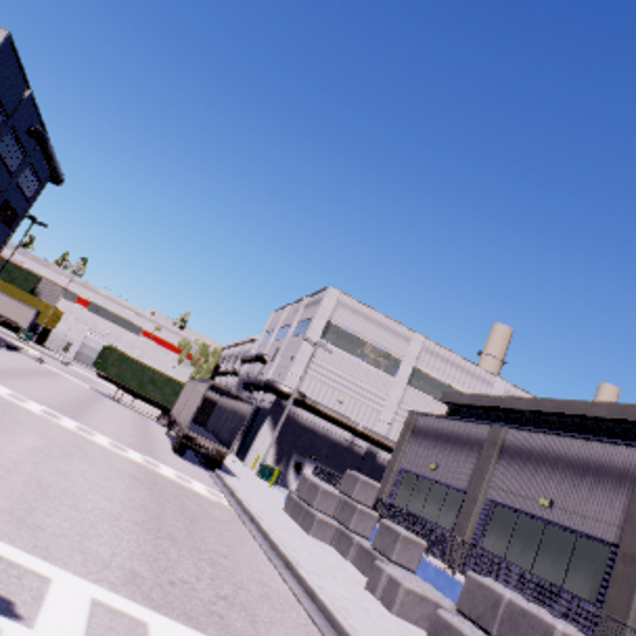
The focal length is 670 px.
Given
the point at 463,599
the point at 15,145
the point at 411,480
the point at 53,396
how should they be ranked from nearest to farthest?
the point at 463,599 < the point at 411,480 < the point at 53,396 < the point at 15,145

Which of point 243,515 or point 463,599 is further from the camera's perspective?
point 243,515

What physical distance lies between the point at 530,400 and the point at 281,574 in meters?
24.3

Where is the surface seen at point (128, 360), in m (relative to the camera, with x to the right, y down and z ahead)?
(-15.40, 3.03, 55.94)

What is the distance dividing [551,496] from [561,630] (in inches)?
269

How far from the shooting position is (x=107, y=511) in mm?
15119

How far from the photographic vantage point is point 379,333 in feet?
181

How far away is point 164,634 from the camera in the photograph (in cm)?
966

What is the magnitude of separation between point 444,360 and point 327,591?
133 feet

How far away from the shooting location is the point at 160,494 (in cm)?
2088

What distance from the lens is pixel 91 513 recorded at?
14160mm

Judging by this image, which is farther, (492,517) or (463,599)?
(492,517)

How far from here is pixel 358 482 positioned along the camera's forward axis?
28.3 metres

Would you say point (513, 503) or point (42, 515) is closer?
point (42, 515)

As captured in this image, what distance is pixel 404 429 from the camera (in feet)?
108

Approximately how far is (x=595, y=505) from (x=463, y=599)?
14.6ft

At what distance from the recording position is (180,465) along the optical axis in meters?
32.3

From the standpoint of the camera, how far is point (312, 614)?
1520 cm

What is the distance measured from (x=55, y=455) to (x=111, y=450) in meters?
6.67

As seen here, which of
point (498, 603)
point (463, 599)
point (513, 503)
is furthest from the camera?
point (513, 503)

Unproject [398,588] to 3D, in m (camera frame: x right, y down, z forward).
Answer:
(2.13, 6.90, 19.20)

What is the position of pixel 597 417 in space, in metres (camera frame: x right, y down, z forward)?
(13.17, 4.38, 32.86)

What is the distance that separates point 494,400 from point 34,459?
102 feet
